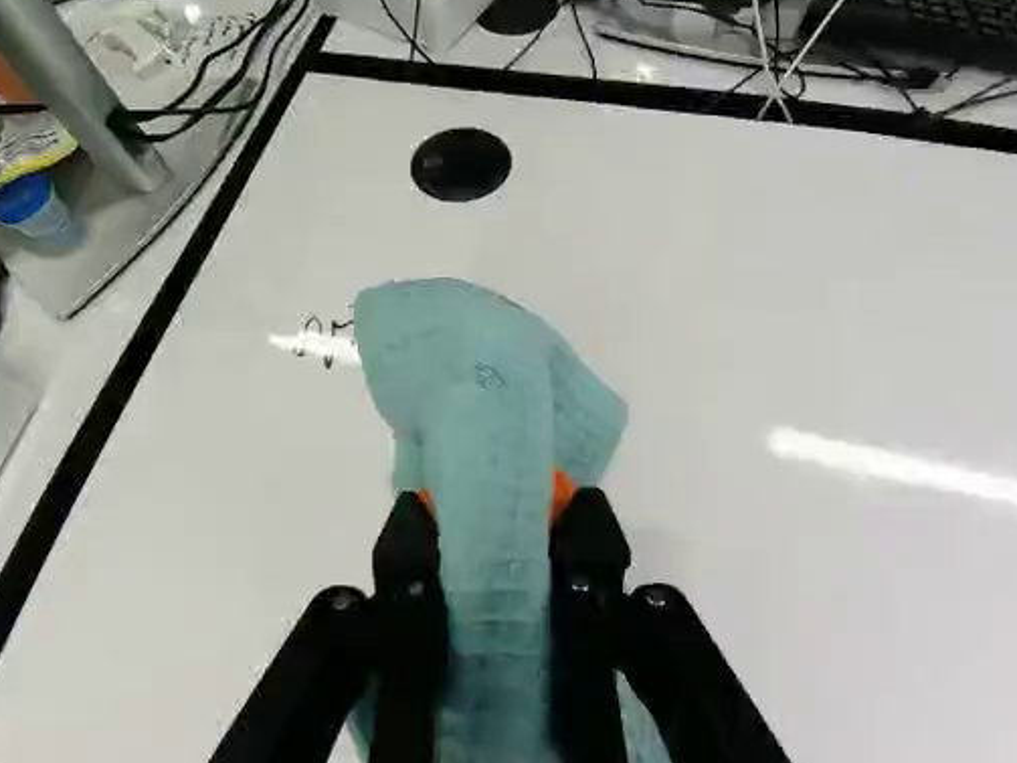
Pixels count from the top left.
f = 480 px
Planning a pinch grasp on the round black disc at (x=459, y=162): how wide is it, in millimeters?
About 89 millimeters, judging by the image.
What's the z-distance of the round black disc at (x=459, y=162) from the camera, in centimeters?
The depth is 43.1 centimeters.
